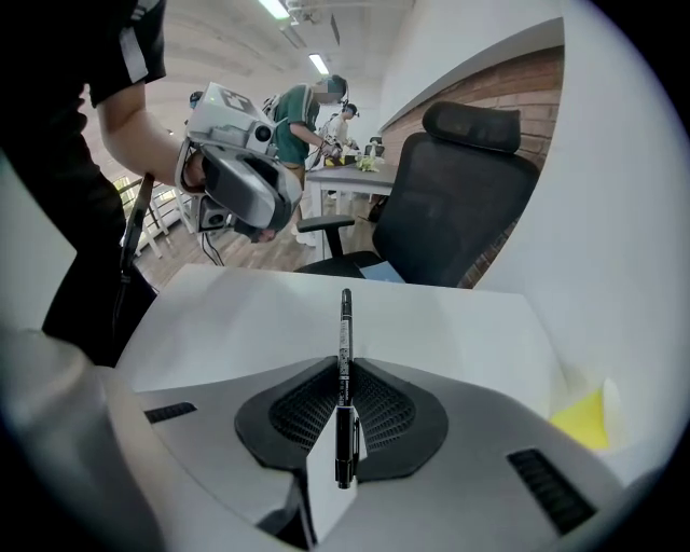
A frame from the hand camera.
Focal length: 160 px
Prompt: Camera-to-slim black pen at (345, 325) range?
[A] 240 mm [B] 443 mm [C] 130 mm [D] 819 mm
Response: [C] 130 mm

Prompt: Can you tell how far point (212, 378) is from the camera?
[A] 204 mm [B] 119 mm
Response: [B] 119 mm

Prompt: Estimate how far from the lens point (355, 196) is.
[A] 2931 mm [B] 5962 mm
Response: [A] 2931 mm

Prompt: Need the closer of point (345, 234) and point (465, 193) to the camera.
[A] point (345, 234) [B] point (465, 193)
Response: [B] point (465, 193)

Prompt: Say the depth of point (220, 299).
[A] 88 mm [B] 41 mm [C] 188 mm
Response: [C] 188 mm

